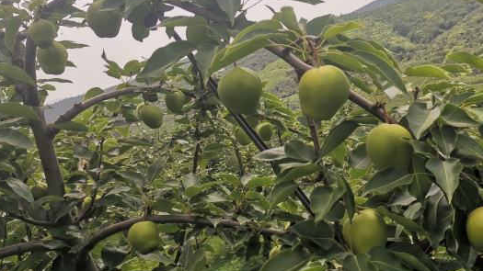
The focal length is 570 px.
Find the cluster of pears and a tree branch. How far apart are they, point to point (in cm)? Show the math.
Cluster of pears: at (112, 14), depth ≈ 102.3 cm
Tree branch: at (171, 220), depth ≈ 110.8 cm
Difference across the image ≈ 39.6 cm
Depth difference = 110.8 - 102.3 = 8.5 cm
Distance = √(difference across the image² + depth difference²) = √(39.6² + 8.5²) = 40.5 cm
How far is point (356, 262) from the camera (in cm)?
64.0
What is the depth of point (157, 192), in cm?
118.1
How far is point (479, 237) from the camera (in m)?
0.651
